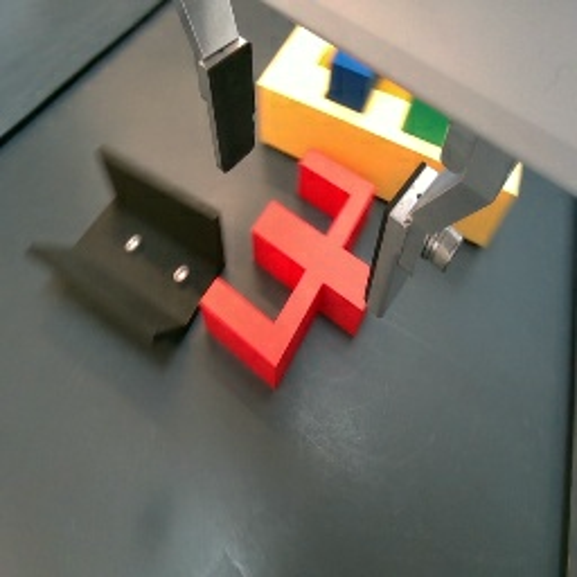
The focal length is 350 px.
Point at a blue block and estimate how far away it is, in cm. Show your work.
Location: (352, 82)
Edges: (332, 73), (369, 90)
Span in the image = √((369 - 332)² + (90 - 73)²) = 41 px
True span ≈ 3.4 cm
Distance = focal length · true span / span in the image = 350 · 3.4 / 41 = 29.0 cm
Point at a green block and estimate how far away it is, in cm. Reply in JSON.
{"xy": [424, 122], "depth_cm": 28.9}
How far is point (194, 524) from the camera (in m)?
0.219
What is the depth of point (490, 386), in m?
0.263
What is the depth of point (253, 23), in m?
0.475
